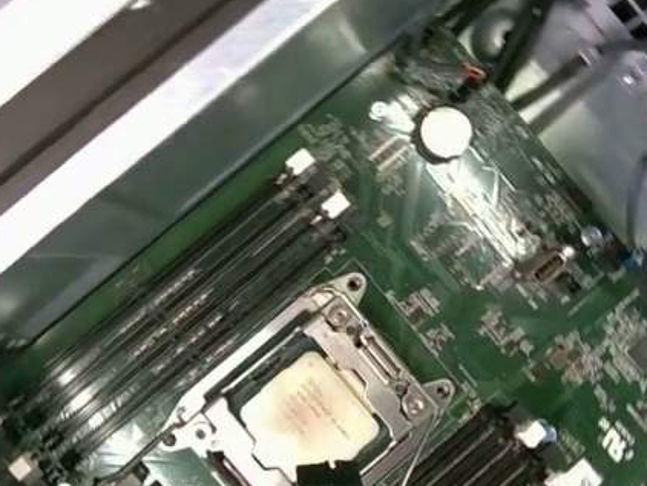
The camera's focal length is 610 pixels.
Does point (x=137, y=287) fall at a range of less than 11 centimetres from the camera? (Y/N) N
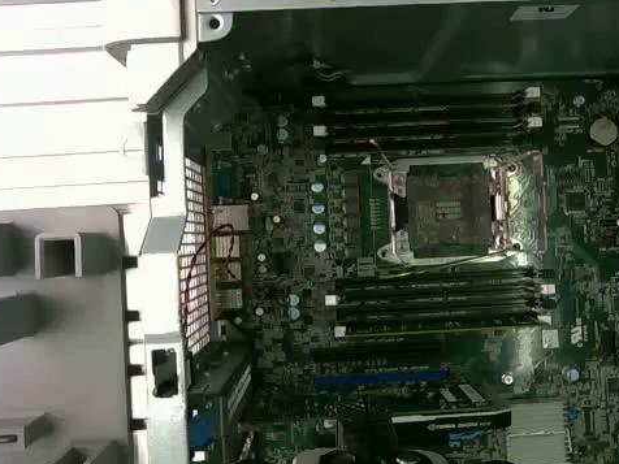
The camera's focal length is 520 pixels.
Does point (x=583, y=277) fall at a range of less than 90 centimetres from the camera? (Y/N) Y
